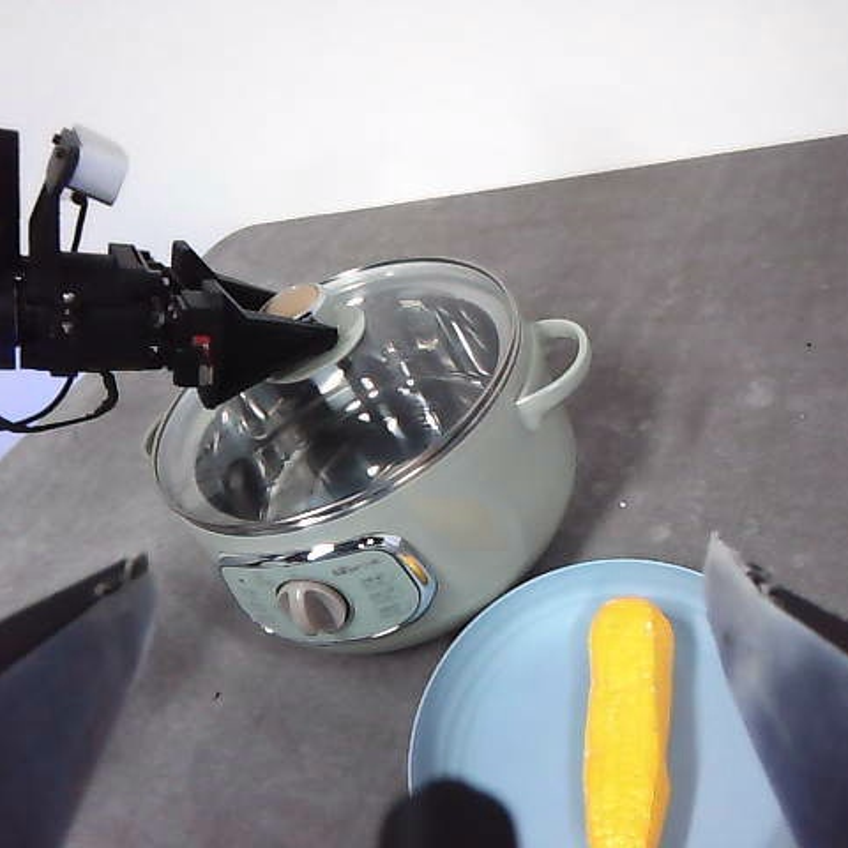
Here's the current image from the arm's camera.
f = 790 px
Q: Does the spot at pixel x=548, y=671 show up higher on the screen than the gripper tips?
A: No.
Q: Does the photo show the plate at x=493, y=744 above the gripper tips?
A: No.
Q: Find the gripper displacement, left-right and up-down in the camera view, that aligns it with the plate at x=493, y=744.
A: About 30 millimetres to the right and 234 millimetres down.
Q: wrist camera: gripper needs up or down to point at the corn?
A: Looks like down.
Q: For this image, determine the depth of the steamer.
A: 403 millimetres, roughly.
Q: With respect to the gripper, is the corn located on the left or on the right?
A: Right, judging by the image.
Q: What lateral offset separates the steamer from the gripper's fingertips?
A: 3 millimetres to the right.
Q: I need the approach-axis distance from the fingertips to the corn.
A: It's 175 millimetres.
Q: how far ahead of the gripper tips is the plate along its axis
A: 211 millimetres ahead.
